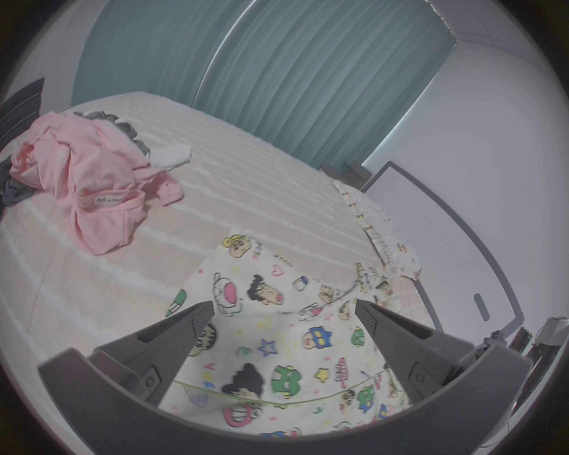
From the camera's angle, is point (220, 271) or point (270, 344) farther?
point (220, 271)

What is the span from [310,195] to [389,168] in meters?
0.992

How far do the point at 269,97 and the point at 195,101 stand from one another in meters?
0.588

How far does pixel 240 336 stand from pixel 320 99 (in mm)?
1495

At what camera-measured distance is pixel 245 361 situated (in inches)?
5.67

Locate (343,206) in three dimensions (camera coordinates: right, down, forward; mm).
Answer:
(318, -112, 795)

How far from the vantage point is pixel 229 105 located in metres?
0.962

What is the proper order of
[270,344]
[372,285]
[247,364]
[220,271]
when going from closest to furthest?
1. [247,364]
2. [270,344]
3. [220,271]
4. [372,285]

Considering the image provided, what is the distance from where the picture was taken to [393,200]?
1.011 meters

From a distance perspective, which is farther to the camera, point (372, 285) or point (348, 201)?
point (348, 201)

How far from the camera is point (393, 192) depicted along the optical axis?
103.6cm

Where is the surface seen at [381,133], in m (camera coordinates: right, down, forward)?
(0.981, -0.951, 1.233)

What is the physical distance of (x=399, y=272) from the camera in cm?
53.6

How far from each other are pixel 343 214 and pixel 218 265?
0.648 meters

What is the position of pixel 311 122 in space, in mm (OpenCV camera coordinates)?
(231, -894, 1137)

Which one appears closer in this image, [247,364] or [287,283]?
[247,364]

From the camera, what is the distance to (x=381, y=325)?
2.46 inches

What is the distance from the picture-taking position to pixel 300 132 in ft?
3.930

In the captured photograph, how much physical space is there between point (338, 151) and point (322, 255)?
4.533ft

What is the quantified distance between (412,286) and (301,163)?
1.036 metres

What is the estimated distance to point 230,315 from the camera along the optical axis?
17.4 centimetres

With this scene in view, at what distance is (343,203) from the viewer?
0.859 m

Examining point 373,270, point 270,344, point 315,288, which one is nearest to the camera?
point 270,344
